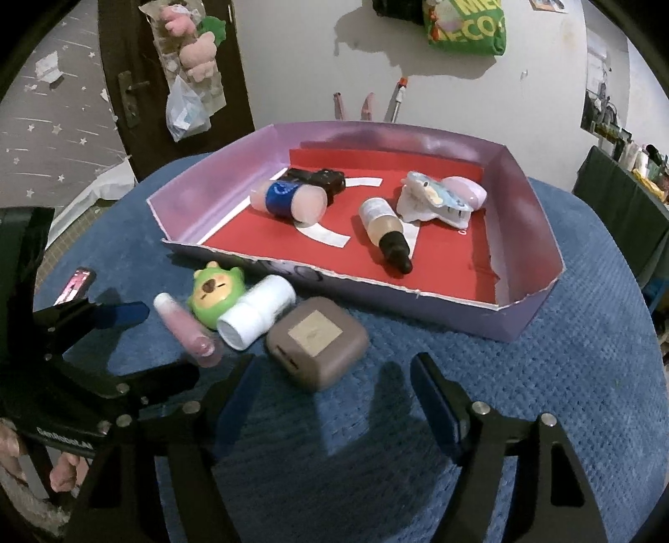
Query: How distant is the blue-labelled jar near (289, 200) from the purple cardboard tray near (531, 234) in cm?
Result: ~19.7 cm
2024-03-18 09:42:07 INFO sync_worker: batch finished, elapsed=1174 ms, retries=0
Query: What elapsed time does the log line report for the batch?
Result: 1174 ms
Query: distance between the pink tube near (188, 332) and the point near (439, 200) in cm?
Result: ~22.0 cm
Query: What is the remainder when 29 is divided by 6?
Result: The remainder is 5.
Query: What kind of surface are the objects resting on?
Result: They are on a table or stool covered with blue textured fabric.
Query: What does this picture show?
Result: Black gripper jaws reach toward a group of small bottles, a green figure and a brownish case, with a shallow box holding more small items behind them.
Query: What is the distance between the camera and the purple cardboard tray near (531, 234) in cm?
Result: ~13.1 cm
